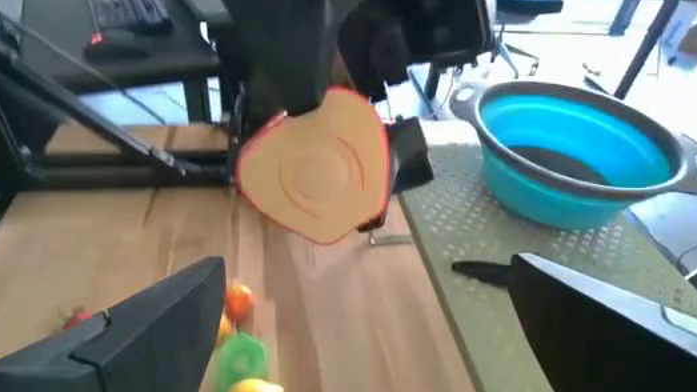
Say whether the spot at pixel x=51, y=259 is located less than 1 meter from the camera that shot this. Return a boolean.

True

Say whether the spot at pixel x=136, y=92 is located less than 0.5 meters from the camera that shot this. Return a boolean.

False

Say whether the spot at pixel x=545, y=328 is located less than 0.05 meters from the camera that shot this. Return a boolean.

False

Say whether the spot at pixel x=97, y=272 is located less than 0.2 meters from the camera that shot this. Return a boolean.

False

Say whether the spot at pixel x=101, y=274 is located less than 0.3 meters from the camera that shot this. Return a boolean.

False

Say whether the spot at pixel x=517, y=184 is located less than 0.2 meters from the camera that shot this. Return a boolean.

False

